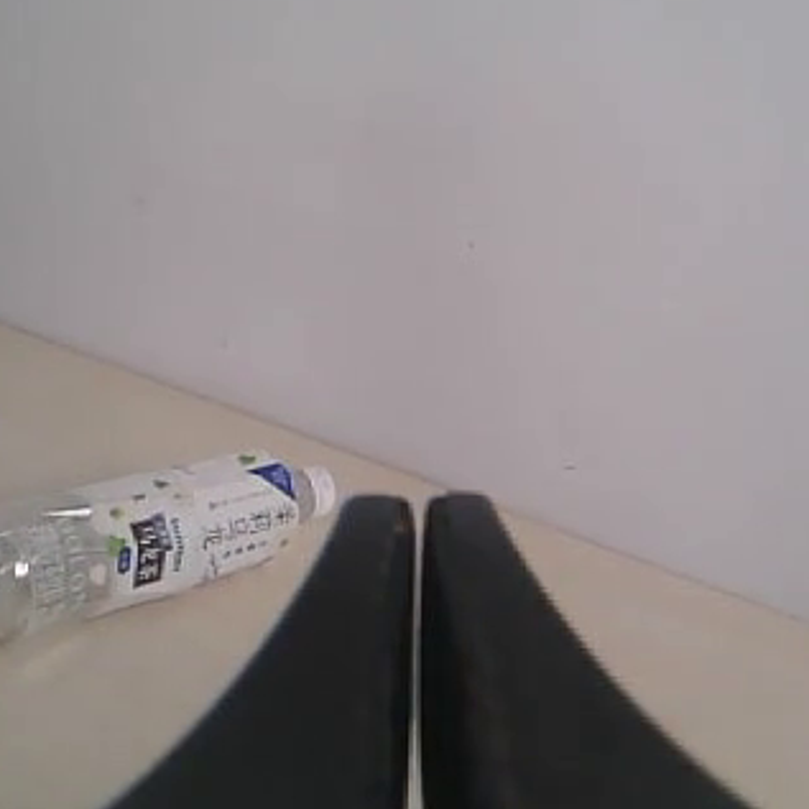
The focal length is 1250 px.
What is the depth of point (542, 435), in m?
0.786
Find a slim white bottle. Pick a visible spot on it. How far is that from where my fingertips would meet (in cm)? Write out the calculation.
Where the fingertips would meet: pixel (427, 588), depth ≈ 12.0 cm
Slim white bottle: pixel (100, 547), depth ≈ 59.7 cm
Forward = object depth − fingertip depth = 59.7 − 12.0 = 47.7 cm
Right of the fingertips ≈ -14.8 cm
Down from the fingertips ≈ 11.4 cm
Total distance = √(forward² + right² + down²) = √(47.7² + (-14.8)² + 11.4²) = 51.2 cm
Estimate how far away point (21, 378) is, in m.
0.853
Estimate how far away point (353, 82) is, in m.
0.769
